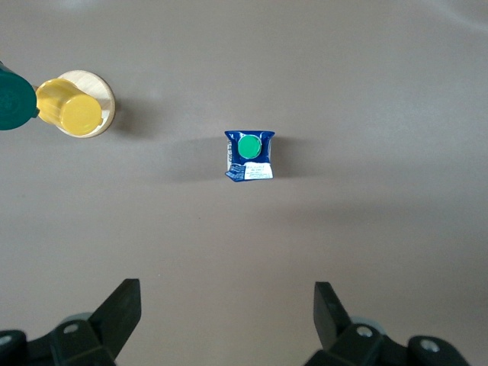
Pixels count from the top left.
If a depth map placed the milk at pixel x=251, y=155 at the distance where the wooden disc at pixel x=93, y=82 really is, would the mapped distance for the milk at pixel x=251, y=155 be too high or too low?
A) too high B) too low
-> A) too high
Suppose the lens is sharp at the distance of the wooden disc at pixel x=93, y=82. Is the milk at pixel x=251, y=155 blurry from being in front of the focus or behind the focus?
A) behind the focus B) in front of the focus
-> B) in front of the focus
